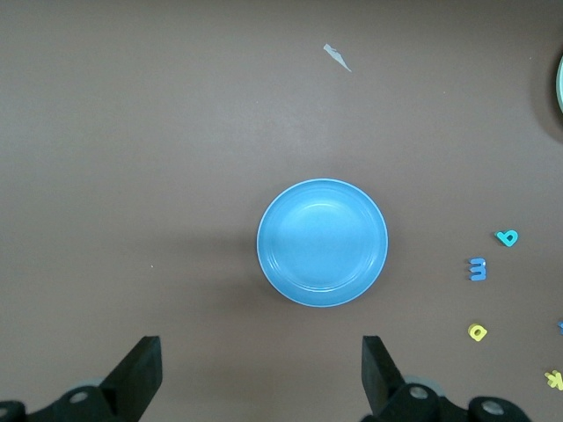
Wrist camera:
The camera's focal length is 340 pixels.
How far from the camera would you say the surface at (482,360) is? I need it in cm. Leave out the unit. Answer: 56.8
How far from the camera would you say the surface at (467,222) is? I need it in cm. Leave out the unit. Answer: 54.2
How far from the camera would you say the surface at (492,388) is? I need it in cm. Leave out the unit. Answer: 57.4
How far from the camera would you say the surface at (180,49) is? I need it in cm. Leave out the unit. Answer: 50.0
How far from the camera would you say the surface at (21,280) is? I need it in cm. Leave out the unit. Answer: 53.4
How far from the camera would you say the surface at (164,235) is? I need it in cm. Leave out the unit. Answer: 53.1
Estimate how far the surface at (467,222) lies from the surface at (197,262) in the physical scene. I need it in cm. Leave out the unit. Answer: 43.4
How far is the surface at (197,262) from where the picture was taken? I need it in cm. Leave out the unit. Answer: 53.8
